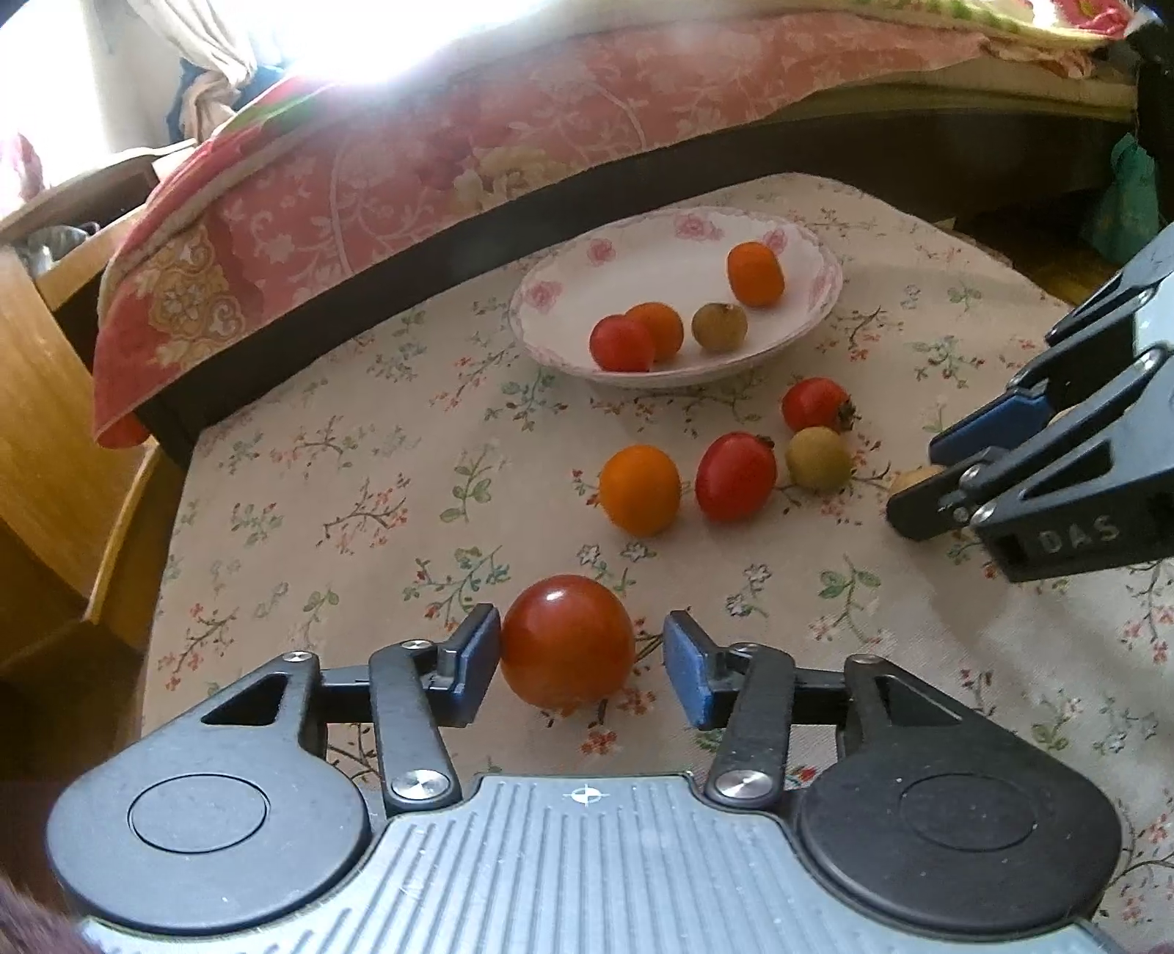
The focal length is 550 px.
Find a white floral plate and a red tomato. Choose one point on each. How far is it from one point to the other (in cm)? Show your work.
White floral plate: pixel (666, 256), depth ~ 33.3 cm
Red tomato: pixel (735, 472), depth ~ 19.6 cm
Gap in the image plane ~ 14.8 cm
Depth gap = 33.3 - 19.6 = 13.7 cm
Distance = sqrt(gap in the image plane**2 + depth gap**2) = sqrt(14.8**2 + 13.7**2) = 20.2 cm
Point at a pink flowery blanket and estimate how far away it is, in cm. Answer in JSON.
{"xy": [323, 180], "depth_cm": 32.3}
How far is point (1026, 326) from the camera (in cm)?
22.7
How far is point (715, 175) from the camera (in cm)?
40.2
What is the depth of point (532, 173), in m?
0.359
